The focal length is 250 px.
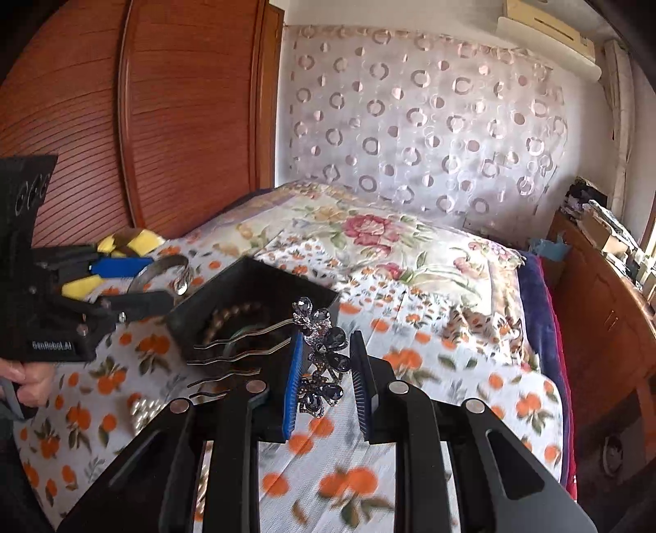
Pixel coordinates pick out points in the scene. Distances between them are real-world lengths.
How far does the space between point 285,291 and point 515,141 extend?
1.978 m

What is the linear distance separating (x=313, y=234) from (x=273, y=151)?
5.025ft

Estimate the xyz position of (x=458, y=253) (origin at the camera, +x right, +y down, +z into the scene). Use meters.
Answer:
(0.568, -0.102, 0.984)

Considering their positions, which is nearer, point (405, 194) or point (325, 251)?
point (325, 251)

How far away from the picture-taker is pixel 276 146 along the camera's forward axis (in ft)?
6.914

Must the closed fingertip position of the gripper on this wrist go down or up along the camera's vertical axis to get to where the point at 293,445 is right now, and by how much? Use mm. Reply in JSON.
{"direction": "down", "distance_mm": 102}

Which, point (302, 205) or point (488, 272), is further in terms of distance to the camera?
point (302, 205)

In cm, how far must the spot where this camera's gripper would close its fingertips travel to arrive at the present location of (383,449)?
12.6

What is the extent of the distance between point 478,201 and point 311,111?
1540 mm

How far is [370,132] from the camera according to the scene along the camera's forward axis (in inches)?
67.90

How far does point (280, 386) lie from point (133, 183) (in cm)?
95.0

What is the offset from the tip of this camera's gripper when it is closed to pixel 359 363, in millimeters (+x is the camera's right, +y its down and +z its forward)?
(12, -2, -34)

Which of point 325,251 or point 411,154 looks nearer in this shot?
point 325,251

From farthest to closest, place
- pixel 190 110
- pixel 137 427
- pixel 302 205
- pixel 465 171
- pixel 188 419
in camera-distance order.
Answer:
pixel 465 171 > pixel 302 205 > pixel 190 110 > pixel 137 427 > pixel 188 419

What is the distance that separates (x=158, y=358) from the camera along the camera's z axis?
0.223 m

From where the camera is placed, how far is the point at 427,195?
5.956ft

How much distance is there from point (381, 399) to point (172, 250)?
1.451 ft

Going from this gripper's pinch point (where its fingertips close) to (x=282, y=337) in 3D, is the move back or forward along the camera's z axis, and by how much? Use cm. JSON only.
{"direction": "forward", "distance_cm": 10.3}

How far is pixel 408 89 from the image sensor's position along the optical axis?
1409 mm

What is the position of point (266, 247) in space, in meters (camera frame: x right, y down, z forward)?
(-0.217, -0.105, 0.891)

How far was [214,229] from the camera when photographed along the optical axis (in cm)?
85.5

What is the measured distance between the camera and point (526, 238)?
1.541 metres

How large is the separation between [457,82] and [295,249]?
169.8cm

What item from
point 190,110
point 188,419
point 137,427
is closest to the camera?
point 188,419

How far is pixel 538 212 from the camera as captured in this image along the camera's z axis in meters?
1.394

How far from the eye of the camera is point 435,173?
5.554ft

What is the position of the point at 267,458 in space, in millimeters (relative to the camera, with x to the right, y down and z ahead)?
(-47, 146, 162)
